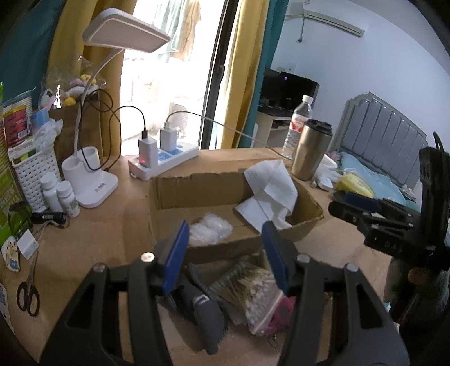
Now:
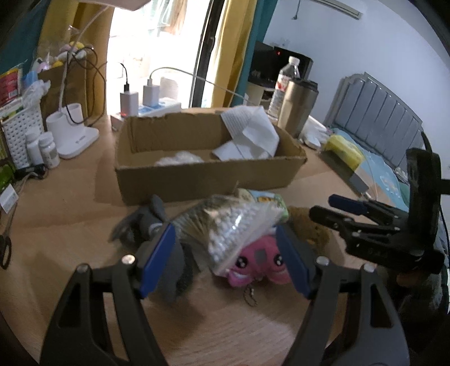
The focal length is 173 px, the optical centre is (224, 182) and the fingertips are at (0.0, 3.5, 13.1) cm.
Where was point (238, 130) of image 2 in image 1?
[259, 187]
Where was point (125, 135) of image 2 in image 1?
[151, 196]
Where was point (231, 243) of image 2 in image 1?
[263, 308]
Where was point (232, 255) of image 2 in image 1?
[265, 317]
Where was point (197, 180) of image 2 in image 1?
[228, 249]
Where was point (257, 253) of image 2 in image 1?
[281, 309]
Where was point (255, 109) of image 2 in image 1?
[275, 164]
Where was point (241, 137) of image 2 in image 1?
[262, 194]
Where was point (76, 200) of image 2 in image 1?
[106, 259]
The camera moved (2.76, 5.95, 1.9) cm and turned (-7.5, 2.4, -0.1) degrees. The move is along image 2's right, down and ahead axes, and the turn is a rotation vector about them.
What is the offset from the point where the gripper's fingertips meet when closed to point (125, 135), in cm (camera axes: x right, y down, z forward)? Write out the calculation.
Same point in image 1: (151, 196)
Lens distortion: too large to triangulate
Depth ≈ 21.1 cm
Right of the camera ≈ -14.1 cm
Down from the camera ≈ -6.6 cm
From the fingertips = (right, down, depth) - fingertips = (-14.1, -6.6, 21.1) - (0.0, 3.5, 13.1) = (-14.1, -10.1, 8.0) cm
Would closing now pinch that exact spot? no
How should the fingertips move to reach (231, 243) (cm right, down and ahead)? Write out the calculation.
Same point in image 1: (263, 308)
Lens distortion: too large to triangulate
Depth ≈ 13.5 cm
Right of the camera ≈ 0.6 cm
Down from the camera ≈ 5.0 cm
From the fingertips = (right, down, depth) - fingertips = (0.6, 5.0, 13.5) - (0.0, 3.5, 13.1) = (0.6, 1.5, 0.4) cm
Would closing now pinch that exact spot? maybe
